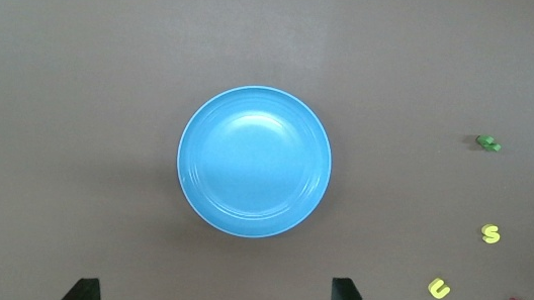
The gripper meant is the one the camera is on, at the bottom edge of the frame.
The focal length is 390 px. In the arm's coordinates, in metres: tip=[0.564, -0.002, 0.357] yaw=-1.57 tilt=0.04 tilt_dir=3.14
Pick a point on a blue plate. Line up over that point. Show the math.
Blue plate: pixel (254, 163)
Where the gripper would land: (234, 150)
Error right in the picture ≈ 0.026 m
Error up in the picture ≈ -0.016 m
Picture right, in the arm's axes = (cos(yaw), sin(yaw)) = (cos(-1.57), sin(-1.57)) = (0.001, -1.000)
Picture up, in the arm's axes = (-sin(yaw), cos(yaw)) = (1.000, 0.001)
Move = error right * picture right + error up * picture up = 0.026 * (0.001, -1.000) + (-0.016) * (1.000, 0.001) = (-0.016, -0.026) m
Target = tip + move = (0.564, -0.002) + (-0.016, -0.026) = (0.548, -0.028) m
Distance to move = sqrt((-0.016)^2 + (-0.026)^2) = 0.031 m
Lined up to begin with (within 0.02 m)? 0.031 >= 0.02, so no
